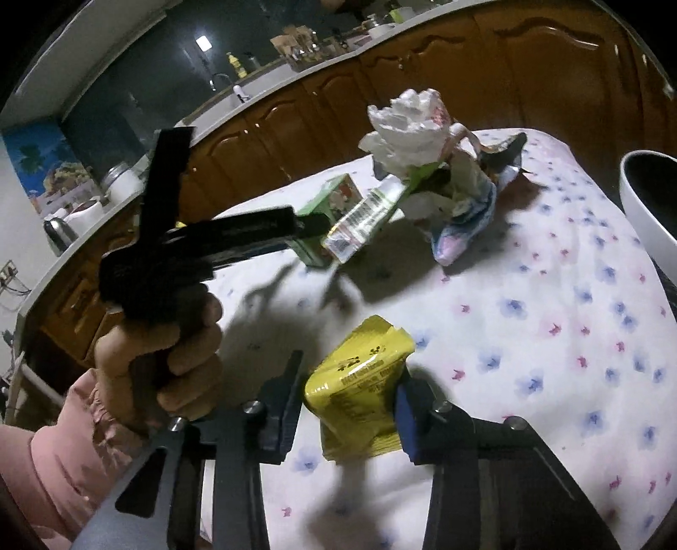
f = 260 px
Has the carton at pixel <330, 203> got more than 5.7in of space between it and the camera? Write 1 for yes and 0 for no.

1

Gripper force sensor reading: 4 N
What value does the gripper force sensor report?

4 N

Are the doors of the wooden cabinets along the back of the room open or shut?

Shut

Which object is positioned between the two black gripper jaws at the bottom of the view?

A crumpled yellow packet

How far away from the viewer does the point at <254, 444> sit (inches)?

Approx. 2.6in.

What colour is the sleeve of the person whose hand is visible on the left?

The sleeve is pink.

